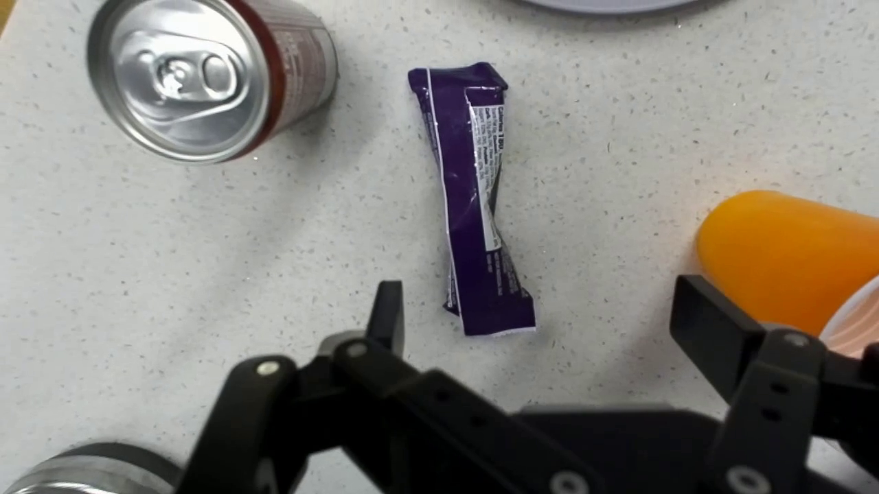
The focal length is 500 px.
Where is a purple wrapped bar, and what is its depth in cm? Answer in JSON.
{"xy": [474, 198], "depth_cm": 23.9}
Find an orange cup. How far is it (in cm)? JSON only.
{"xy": [783, 254], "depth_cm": 20.7}
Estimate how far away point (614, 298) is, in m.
0.297
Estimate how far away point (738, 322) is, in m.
0.126
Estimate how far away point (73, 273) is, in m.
0.289
